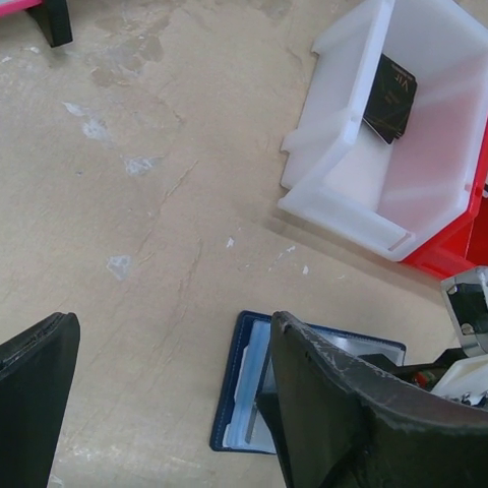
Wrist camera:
Prompt: After going 50 centimeters forward, am I still short of the black card at <384, 116>? (yes/no)
Response: No.

Prompt: does the tool need to go right to center on the black card at <384, 116>
(yes/no)
Response: Yes.

